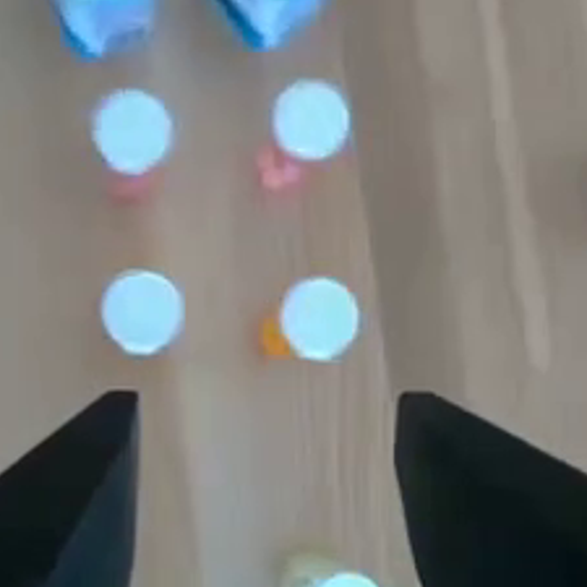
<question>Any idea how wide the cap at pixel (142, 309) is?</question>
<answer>1.0 in</answer>
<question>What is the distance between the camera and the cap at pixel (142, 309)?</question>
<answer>11.1 in</answer>
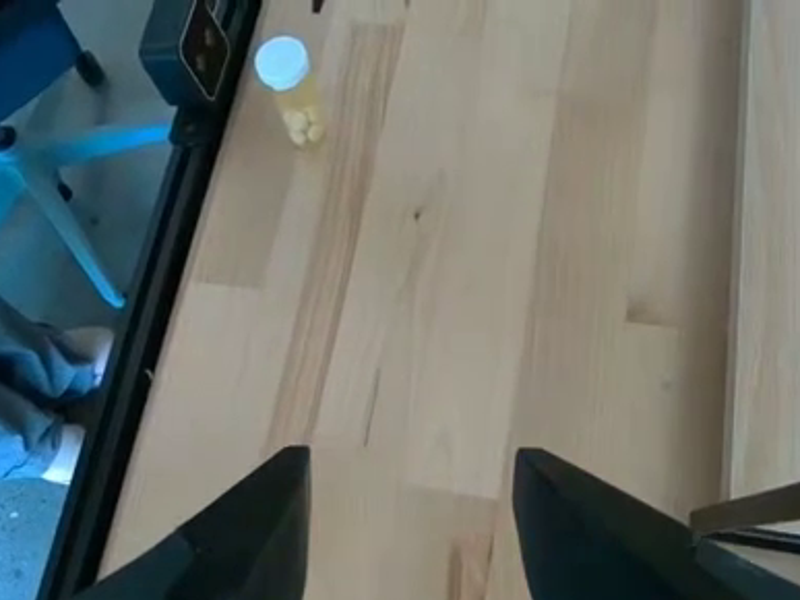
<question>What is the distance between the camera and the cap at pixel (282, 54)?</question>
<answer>13.1 in</answer>
